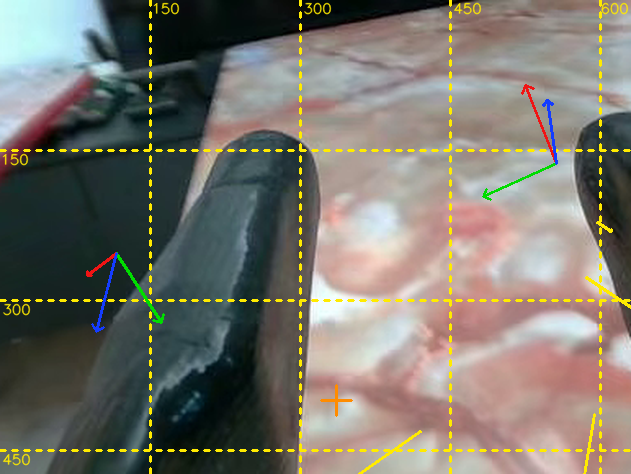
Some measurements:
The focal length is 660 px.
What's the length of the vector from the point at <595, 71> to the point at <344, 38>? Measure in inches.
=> About 14.9 inches, straight-line.
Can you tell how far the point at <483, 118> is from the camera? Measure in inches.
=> The camera is 19.0 inches from the point at <483, 118>.
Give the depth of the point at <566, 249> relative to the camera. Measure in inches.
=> 11.9 inches, roughly.
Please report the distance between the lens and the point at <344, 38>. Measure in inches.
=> Around 33.1 inches.
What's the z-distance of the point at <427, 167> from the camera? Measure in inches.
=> The depth is 16.5 inches.
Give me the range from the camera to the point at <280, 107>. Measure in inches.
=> The camera is 23.7 inches from the point at <280, 107>.
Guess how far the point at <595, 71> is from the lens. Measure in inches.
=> It's roughly 21.5 inches from the lens.
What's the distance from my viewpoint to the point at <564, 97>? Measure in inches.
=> Depth: 19.4 inches.
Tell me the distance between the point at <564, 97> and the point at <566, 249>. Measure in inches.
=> That's roughly 9.3 inches.
